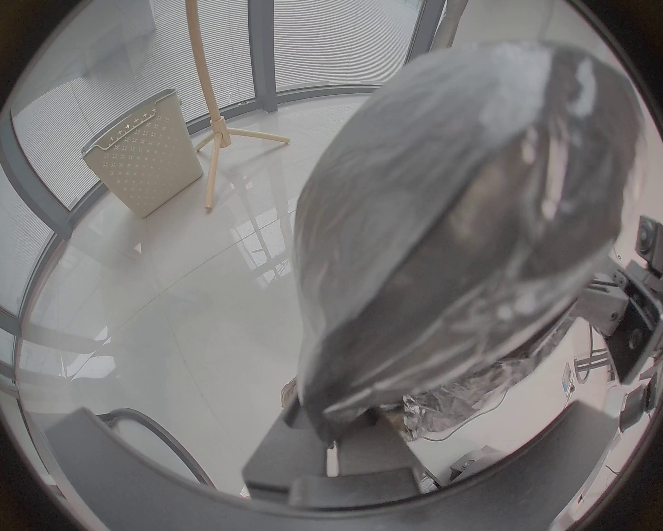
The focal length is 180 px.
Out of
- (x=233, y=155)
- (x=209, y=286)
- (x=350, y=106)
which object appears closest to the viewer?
(x=209, y=286)

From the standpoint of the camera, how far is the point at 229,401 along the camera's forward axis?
1.061 feet

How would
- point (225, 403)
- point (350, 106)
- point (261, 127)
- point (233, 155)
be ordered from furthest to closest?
point (350, 106)
point (261, 127)
point (233, 155)
point (225, 403)

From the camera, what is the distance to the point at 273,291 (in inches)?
17.53

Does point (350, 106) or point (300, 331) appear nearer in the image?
point (300, 331)

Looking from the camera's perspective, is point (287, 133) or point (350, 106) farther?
point (350, 106)

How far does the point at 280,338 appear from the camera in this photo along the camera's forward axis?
40.1 centimetres

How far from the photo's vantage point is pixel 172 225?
1.607ft

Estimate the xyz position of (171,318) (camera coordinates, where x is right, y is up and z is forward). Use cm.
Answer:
(-43.8, -14.2, 37.8)

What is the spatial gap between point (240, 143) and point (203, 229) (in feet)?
1.65

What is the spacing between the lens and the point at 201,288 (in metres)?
0.42

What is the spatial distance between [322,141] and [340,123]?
25.8 centimetres

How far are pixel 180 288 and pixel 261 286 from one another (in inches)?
9.82

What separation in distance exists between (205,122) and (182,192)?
1.846 feet

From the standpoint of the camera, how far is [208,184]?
0.50 m

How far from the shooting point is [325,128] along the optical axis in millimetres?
796

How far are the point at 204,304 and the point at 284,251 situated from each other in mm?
262

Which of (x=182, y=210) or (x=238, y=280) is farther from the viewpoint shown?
(x=182, y=210)

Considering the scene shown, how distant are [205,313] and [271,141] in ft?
2.52

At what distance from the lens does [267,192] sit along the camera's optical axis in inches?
22.66

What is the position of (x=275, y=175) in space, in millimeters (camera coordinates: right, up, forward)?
(-209, 343, 614)

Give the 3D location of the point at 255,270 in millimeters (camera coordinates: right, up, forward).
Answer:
(-205, -11, 463)

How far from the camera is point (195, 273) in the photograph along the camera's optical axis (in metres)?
0.44
